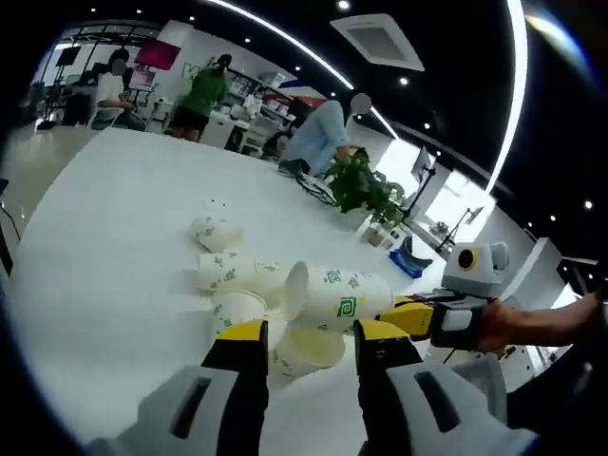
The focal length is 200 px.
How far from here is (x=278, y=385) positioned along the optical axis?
0.20 meters

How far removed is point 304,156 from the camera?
1406mm

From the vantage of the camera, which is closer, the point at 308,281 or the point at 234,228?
the point at 308,281

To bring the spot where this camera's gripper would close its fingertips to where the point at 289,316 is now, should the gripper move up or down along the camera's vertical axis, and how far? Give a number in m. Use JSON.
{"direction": "down", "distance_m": 0.021}

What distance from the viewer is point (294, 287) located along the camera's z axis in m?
0.16

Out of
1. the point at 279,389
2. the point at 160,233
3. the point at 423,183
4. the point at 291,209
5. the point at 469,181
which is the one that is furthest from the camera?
the point at 469,181

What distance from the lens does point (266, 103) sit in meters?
4.38

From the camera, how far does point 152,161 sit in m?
0.48

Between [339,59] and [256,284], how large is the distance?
14.737 feet

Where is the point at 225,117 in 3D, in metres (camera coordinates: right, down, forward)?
(-1.195, -1.602, 2.392)

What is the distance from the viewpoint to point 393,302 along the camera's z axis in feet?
0.54

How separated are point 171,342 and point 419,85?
4425 millimetres

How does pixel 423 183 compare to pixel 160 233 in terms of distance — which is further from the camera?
pixel 423 183

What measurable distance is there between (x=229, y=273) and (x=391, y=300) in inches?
8.29

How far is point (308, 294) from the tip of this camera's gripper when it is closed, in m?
0.02

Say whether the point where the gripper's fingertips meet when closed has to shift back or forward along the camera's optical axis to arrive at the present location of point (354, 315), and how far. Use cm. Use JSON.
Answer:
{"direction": "forward", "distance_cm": 2.5}

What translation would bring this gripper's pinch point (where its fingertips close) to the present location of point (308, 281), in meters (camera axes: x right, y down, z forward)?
(0.002, -0.011, 0.023)

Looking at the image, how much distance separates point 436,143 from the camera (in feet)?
13.49

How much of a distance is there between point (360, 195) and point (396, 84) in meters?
3.96

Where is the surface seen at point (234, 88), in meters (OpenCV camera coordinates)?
(-1.726, -3.233, 3.587)

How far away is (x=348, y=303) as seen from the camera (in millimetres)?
149

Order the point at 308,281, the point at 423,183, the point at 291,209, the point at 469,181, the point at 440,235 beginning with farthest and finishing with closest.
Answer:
the point at 469,181, the point at 440,235, the point at 423,183, the point at 291,209, the point at 308,281

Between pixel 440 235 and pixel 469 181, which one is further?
pixel 469 181

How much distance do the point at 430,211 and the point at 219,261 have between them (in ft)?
18.79

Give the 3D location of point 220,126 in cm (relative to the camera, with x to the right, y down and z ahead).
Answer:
(-117.0, -135.8, 224.6)

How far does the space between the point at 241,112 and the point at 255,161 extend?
301.4cm

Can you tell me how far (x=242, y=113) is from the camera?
323.3 centimetres
